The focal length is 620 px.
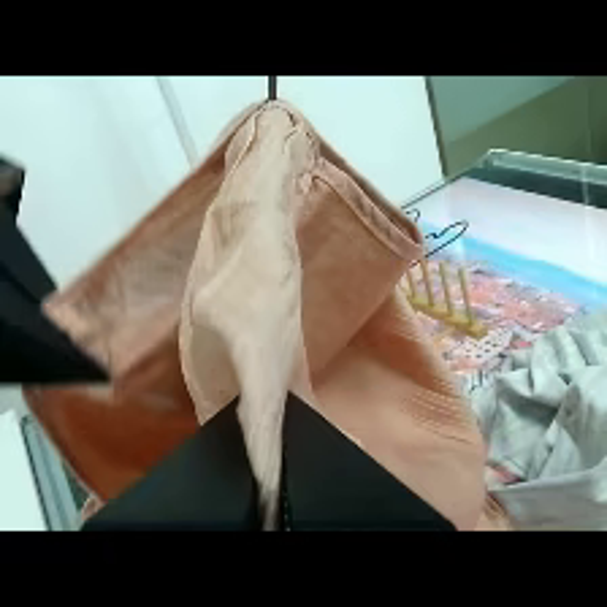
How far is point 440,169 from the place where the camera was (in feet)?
4.21

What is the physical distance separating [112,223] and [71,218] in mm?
64

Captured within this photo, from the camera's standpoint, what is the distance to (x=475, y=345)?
824 millimetres

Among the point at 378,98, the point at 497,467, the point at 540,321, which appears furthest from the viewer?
the point at 378,98

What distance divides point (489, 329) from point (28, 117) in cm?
71.5

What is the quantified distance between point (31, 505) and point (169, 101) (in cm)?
62.7

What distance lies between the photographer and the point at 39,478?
888mm

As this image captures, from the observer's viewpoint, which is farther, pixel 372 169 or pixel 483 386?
pixel 372 169

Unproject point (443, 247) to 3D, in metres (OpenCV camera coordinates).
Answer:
(0.310, -0.152, 1.074)

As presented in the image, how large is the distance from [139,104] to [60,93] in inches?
4.53

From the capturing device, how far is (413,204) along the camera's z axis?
126.7 cm

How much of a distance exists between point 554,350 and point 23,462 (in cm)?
73.1

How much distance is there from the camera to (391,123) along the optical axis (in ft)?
3.92

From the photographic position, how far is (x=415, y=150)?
1242 mm

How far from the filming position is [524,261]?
3.146 feet

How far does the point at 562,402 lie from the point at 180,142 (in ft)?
2.30

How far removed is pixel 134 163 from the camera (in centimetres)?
98.3

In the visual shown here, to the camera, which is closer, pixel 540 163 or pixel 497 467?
pixel 497 467

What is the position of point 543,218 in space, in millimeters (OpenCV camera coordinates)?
(471, -198, 1049)

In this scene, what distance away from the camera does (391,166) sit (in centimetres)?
123.6

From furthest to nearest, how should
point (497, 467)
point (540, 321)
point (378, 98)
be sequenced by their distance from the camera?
point (378, 98), point (540, 321), point (497, 467)

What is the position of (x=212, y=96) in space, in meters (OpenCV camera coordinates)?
(-0.082, -0.384, 0.994)

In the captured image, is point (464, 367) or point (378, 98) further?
point (378, 98)
